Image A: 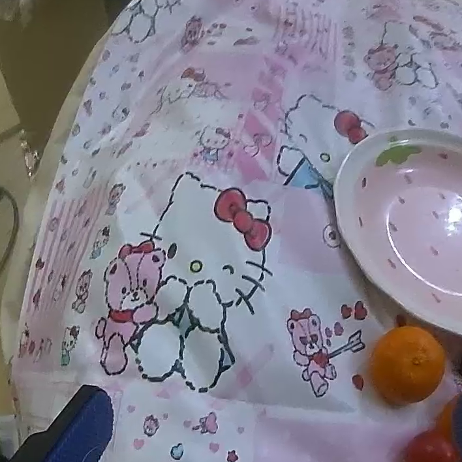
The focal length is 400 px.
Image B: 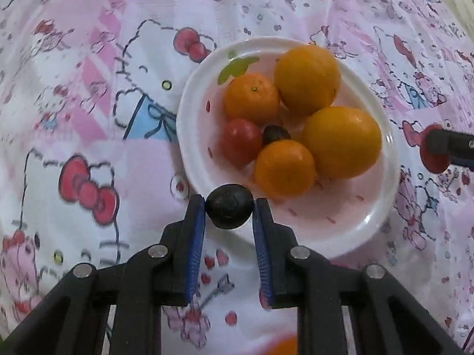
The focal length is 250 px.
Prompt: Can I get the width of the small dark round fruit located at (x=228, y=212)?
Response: ~0.9 inches.

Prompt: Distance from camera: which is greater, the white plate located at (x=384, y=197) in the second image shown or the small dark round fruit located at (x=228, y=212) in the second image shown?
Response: The white plate.

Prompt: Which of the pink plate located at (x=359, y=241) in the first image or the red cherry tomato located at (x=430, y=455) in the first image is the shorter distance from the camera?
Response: The red cherry tomato.

